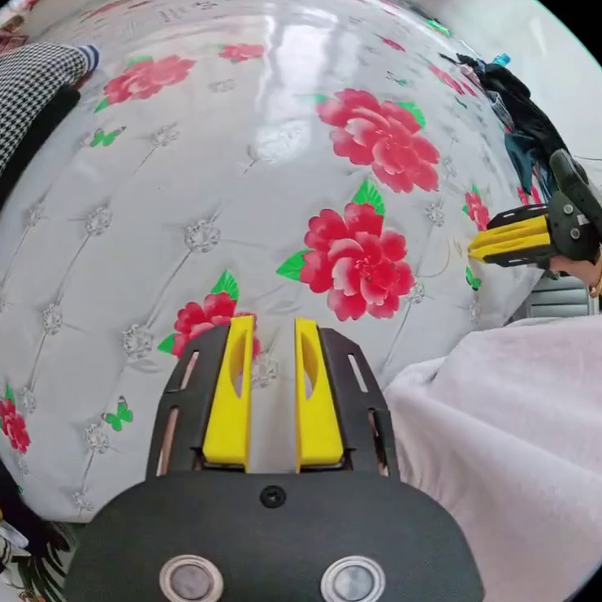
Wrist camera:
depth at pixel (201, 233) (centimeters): 22.1
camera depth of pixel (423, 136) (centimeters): 32.5
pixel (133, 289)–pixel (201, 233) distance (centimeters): 9.3
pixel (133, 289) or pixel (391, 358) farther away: pixel (391, 358)
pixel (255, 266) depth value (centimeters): 23.2
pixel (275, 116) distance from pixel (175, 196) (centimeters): 17.5
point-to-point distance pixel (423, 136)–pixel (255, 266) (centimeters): 39.2
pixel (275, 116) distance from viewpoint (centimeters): 25.5
